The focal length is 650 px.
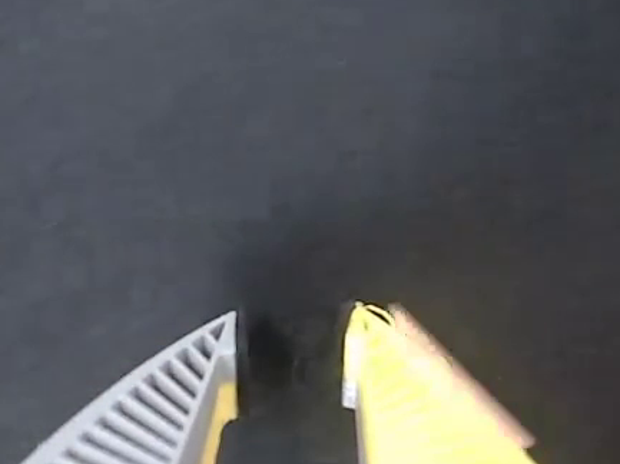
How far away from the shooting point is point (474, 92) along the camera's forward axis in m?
0.11

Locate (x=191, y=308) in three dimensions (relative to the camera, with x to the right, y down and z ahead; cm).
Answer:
(-2.2, 1.4, 11.8)

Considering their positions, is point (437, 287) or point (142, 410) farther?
point (437, 287)

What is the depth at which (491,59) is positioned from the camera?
0.11 meters

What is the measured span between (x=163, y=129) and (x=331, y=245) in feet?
0.12

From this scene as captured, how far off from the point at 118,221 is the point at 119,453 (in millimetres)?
43

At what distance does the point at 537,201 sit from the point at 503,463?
4.7 centimetres

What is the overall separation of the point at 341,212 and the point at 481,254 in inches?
1.02

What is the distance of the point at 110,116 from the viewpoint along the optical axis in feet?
0.37

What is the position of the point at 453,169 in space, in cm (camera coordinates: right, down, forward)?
(2.5, -1.1, 11.5)

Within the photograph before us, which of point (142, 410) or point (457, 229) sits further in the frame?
point (457, 229)

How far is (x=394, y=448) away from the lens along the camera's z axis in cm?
9.4

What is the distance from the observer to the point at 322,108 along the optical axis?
0.373 ft

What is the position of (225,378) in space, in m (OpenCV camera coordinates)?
(-0.014, 0.024, 0.108)

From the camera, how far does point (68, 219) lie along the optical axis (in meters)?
0.12

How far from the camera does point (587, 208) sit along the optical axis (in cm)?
11.6

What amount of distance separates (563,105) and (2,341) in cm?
10.9

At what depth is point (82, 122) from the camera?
0.373 ft

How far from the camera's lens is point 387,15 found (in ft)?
0.37

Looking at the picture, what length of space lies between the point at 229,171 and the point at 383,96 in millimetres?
30
